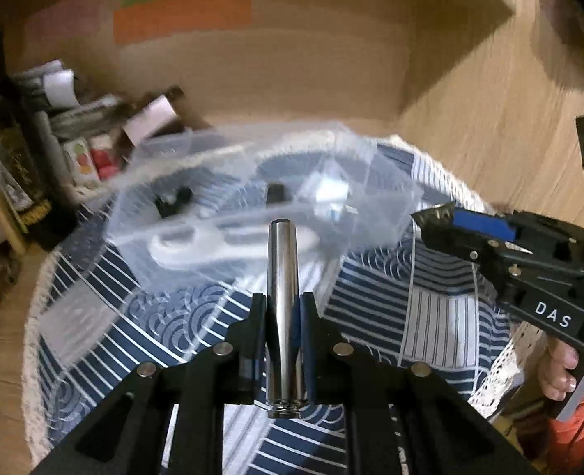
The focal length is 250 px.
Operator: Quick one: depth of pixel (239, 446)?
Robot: 116 millimeters
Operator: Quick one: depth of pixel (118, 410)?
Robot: 46 millimeters
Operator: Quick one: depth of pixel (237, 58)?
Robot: 307 millimeters
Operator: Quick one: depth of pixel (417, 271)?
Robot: 235 millimeters
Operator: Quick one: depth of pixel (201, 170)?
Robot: 318 millimeters
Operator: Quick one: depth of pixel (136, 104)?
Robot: 248 millimeters
